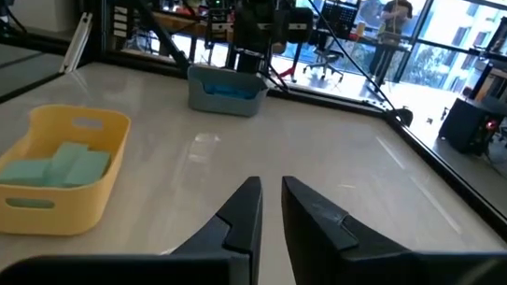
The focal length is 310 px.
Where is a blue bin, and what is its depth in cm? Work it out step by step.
Position in the image: (227, 92)
Edge pixels: (188, 86), (264, 97)
Apparent span = √((264 - 188)² + (97 - 86)²) = 77 px
Actual span ≈ 14.2 cm
Distance from the camera = focal length × actual span / apparent span = 310 × 14.2 / 77 = 57.2 cm
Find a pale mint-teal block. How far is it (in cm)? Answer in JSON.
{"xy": [23, 172], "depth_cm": 27.7}
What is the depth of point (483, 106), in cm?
301.9
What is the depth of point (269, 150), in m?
0.490
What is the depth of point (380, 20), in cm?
427.3
